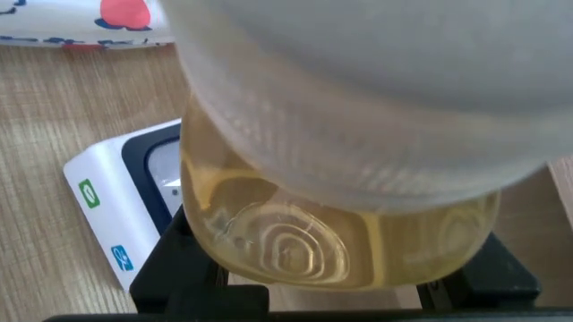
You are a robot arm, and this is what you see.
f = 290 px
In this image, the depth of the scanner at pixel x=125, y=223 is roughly 17 cm.
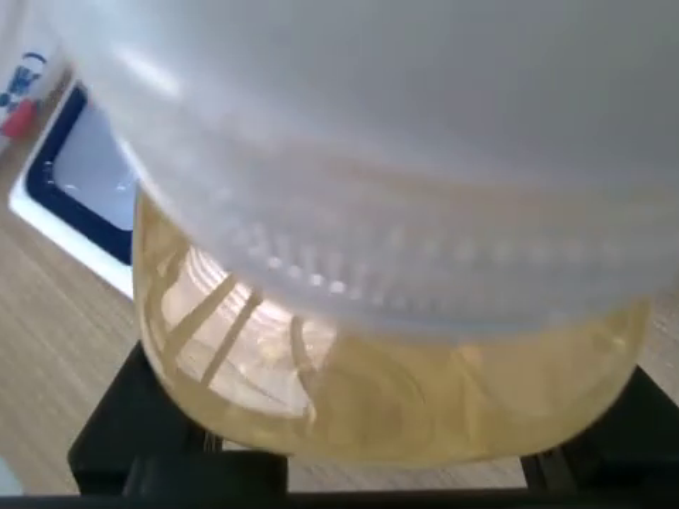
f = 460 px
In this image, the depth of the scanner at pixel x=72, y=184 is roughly 20 cm.
